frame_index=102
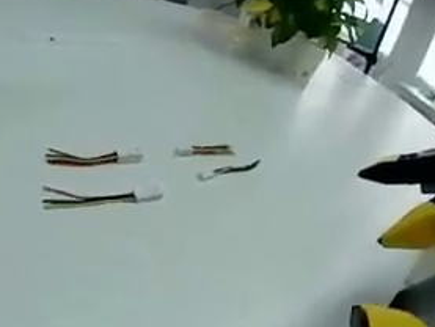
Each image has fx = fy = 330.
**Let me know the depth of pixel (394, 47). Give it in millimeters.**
approx. 4337 mm

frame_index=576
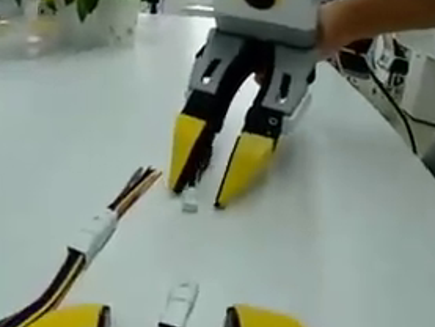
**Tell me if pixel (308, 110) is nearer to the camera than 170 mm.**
no

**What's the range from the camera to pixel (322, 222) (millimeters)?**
approx. 194 mm

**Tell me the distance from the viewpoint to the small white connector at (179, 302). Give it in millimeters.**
approx. 130 mm

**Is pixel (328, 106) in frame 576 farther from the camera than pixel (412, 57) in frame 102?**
no

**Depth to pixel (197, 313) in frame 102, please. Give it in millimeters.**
approx. 206 mm

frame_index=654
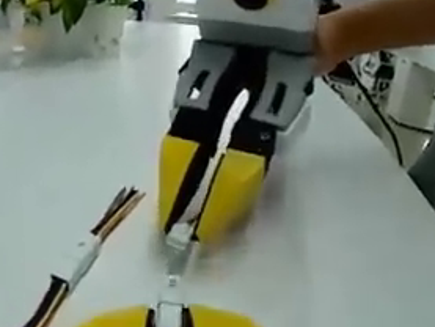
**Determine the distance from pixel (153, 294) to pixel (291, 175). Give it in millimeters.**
approx. 165 mm

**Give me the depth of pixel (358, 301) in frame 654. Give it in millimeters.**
approx. 153 mm

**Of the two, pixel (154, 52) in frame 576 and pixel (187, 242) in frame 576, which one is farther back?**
pixel (154, 52) in frame 576

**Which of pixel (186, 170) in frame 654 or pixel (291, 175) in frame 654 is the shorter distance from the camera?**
pixel (186, 170) in frame 654

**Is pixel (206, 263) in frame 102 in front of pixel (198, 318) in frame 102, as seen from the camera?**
no

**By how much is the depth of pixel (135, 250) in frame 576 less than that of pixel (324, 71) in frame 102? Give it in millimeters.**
974 mm

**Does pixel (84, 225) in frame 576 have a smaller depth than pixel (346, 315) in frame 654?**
no

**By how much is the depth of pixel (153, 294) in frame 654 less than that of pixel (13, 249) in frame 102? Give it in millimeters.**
38 mm

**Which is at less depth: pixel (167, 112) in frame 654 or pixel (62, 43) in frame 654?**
pixel (167, 112) in frame 654

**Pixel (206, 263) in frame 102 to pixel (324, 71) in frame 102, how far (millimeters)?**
approx. 1051 mm

